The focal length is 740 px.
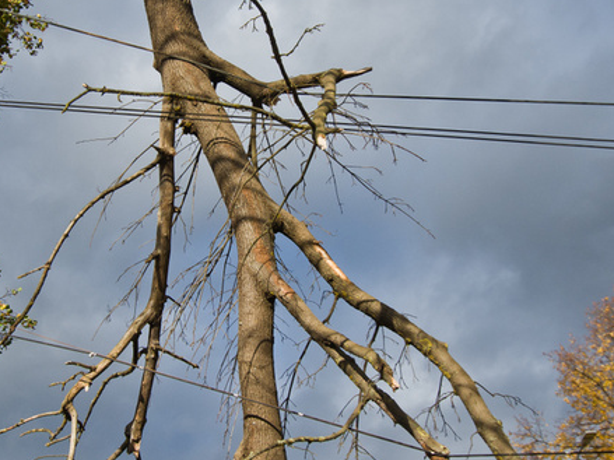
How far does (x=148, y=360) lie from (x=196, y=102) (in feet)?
5.22

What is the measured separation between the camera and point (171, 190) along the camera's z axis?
4752 mm

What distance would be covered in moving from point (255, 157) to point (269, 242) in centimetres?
64

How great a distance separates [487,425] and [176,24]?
3329 mm

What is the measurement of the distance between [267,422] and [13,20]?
27.0 ft

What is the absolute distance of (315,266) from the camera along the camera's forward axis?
4023mm

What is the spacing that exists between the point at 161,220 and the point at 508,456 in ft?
8.50

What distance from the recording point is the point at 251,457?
132 inches

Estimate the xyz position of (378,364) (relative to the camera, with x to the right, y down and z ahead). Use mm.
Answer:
(302, 580, 3327)

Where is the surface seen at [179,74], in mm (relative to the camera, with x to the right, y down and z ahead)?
(-837, -1018, 4762)

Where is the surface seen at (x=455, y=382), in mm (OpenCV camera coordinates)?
(615, 636, 3250)

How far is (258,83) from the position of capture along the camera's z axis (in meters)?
4.85

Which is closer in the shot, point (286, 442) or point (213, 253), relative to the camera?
point (286, 442)

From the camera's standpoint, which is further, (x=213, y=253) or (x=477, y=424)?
(x=213, y=253)

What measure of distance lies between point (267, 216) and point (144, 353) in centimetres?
112

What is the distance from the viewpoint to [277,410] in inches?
150

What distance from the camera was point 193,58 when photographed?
490 cm

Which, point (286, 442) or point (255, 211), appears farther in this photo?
point (255, 211)

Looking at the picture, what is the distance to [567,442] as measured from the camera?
19071mm

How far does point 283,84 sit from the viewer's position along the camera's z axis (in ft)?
15.6

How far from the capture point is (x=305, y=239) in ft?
13.5
